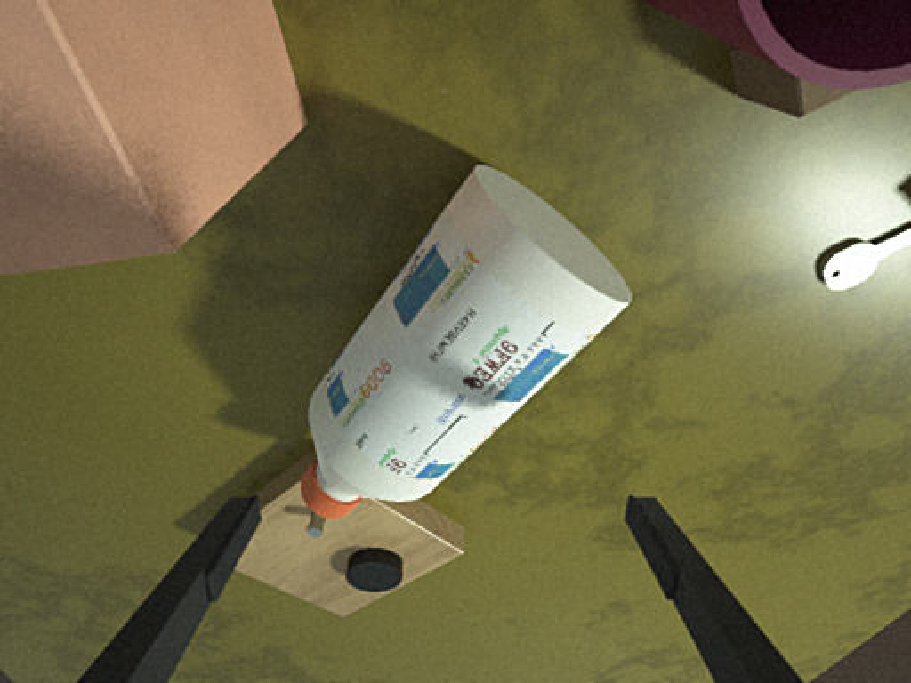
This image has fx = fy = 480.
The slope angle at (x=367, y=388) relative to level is 48°.
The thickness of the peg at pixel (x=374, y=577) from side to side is 36 mm.
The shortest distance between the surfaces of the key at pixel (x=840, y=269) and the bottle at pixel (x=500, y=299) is 105 mm.
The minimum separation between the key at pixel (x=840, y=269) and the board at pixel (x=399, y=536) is 244 mm.
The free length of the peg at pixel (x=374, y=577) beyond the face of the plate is 9 mm.
